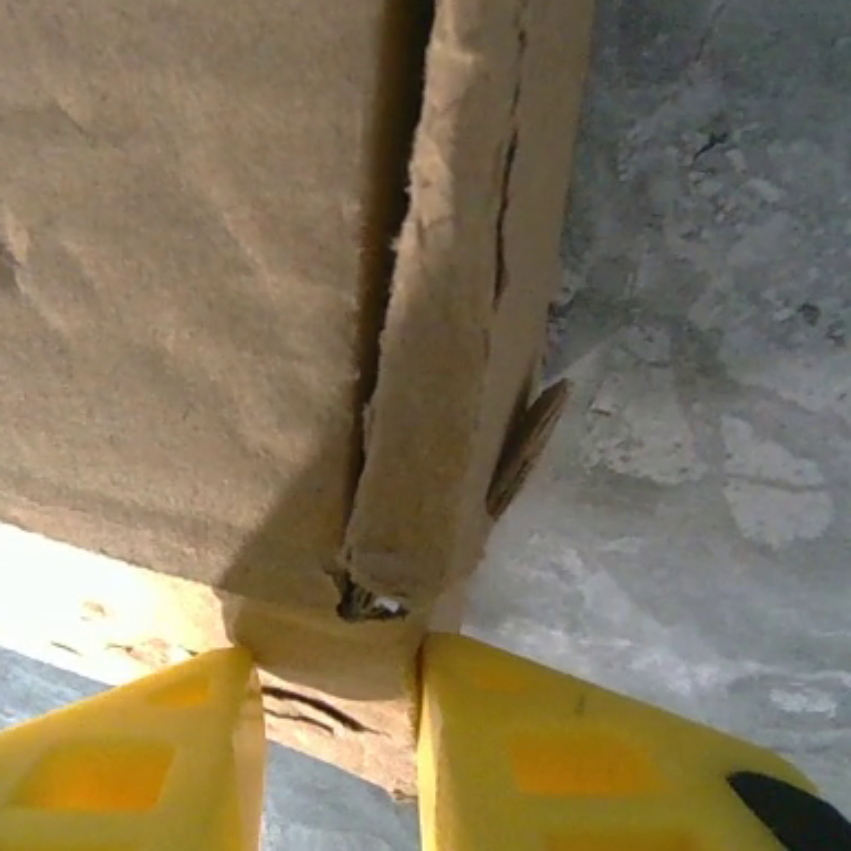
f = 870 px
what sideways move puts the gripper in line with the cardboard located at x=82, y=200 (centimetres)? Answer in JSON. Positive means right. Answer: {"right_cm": -2.5}
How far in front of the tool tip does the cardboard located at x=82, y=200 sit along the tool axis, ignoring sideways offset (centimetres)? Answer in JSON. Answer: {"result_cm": 1.4}
